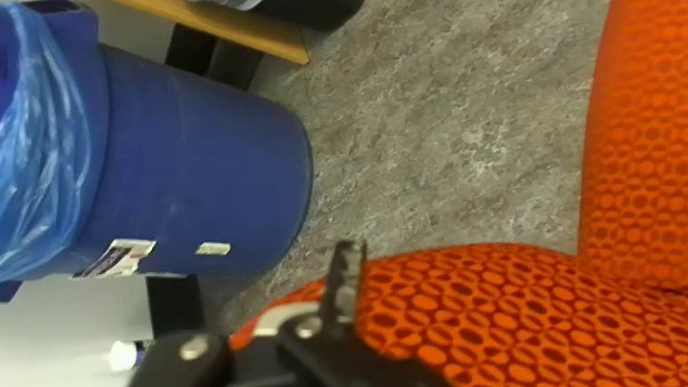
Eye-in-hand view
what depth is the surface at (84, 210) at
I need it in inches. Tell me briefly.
The range from the camera to the surface at (84, 210) is 48.3 in.

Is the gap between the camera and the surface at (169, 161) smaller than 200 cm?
yes

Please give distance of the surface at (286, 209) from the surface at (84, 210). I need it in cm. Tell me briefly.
Taking depth into account, the surface at (286, 209) and the surface at (84, 210) are 48.9 cm apart.

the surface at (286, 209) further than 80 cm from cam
yes

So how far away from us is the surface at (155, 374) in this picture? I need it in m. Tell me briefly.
In camera coordinates, the surface at (155, 374) has a depth of 0.106 m.

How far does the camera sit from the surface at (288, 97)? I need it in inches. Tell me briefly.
The camera sees the surface at (288, 97) at a depth of 68.5 in.

